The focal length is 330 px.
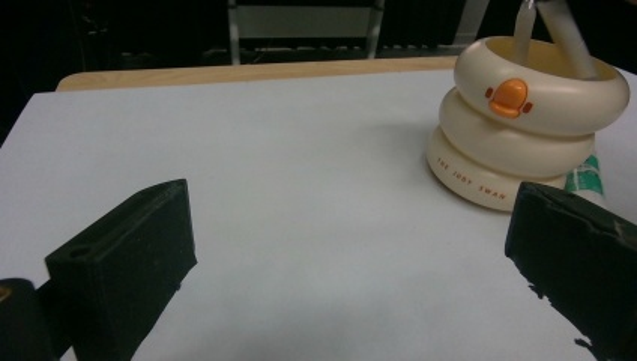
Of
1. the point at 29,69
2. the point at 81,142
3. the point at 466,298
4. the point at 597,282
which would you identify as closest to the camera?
the point at 597,282

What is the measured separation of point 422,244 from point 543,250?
0.132 meters

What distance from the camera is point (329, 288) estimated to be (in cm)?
17.9

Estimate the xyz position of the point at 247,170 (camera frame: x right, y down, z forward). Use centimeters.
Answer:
(-5.4, -0.8, 24.9)

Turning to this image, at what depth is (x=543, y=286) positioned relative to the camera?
0.080 m

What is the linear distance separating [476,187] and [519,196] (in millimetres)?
152

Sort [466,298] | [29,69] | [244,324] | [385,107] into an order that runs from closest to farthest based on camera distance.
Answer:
[244,324], [466,298], [385,107], [29,69]

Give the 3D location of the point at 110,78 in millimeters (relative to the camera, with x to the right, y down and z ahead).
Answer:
(-248, -122, 385)

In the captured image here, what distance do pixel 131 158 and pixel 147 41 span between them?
5.474 ft

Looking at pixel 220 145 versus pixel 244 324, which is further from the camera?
pixel 220 145

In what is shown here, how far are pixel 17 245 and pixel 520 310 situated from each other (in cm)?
28.2

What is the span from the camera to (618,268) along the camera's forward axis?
62mm

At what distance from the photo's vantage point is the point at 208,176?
24.0 cm

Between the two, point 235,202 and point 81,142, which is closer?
point 235,202

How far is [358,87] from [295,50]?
187.4 cm

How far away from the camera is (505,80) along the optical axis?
0.615ft

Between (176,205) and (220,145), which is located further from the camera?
(220,145)

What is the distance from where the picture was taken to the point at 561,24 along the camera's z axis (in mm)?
193

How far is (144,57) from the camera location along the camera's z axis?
1.670 meters

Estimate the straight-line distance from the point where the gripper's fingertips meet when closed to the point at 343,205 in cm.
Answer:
11.7

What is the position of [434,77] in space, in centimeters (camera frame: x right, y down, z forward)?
(15.3, -13.7, 43.0)

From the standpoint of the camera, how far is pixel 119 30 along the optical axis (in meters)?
1.595

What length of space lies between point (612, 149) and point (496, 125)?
0.222 m

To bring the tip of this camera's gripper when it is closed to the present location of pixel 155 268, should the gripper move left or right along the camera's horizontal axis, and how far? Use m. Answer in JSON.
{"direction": "left", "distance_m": 0.044}

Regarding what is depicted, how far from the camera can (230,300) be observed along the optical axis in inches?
6.64

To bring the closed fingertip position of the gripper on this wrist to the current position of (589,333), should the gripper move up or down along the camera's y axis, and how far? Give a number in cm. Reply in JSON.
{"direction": "down", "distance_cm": 2.5}

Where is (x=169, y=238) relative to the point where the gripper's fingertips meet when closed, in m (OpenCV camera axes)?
(-0.043, 0.005, -0.041)
